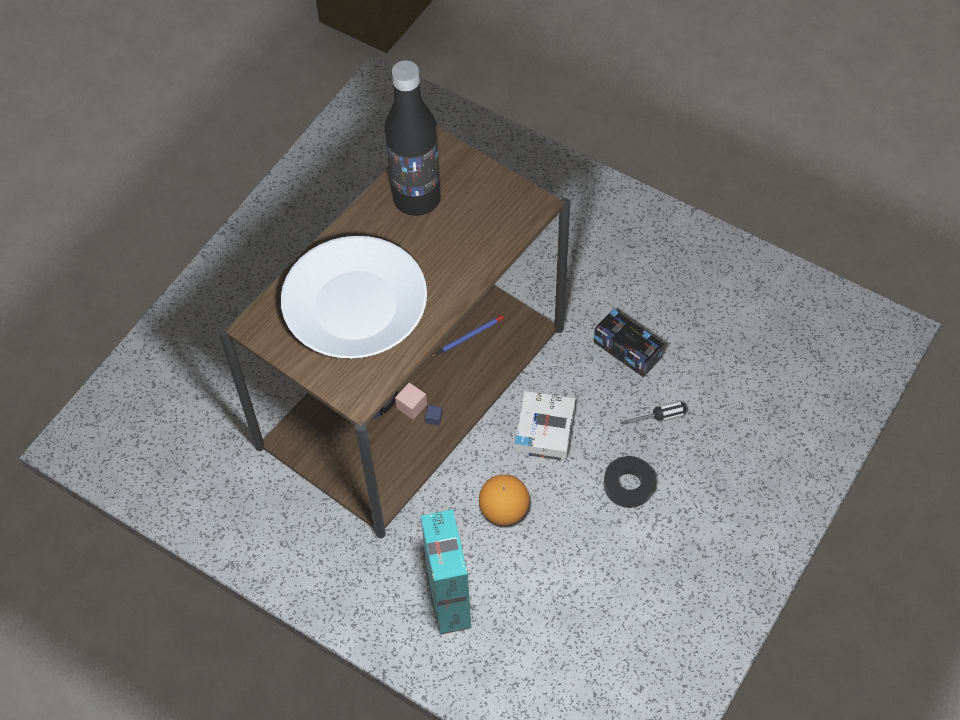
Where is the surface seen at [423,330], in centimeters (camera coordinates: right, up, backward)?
(-6.7, 3.5, -177.0)

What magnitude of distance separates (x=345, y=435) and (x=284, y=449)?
8.4 centimetres

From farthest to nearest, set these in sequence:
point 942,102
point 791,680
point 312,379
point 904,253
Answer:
point 942,102 → point 904,253 → point 791,680 → point 312,379

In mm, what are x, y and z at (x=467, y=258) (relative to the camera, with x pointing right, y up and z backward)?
(-15, 123, -1822)

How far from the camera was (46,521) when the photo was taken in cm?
299.4

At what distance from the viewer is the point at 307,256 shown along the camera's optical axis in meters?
1.799

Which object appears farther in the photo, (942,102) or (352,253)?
(942,102)

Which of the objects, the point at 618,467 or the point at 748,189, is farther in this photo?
the point at 748,189

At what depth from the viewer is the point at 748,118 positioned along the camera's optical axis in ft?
11.443

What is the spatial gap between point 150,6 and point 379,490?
83.83 inches

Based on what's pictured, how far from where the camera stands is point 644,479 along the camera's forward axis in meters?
1.972

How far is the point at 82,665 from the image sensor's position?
283.9 cm

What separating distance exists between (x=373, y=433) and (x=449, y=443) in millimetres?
104

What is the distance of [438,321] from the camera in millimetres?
1776

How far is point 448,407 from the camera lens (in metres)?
2.045

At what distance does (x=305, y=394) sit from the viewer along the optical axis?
2.070 m

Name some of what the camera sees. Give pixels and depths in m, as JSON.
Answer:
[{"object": "screwdriver", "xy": [664, 412], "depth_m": 2.023}]

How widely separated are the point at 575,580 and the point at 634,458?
18.5 centimetres
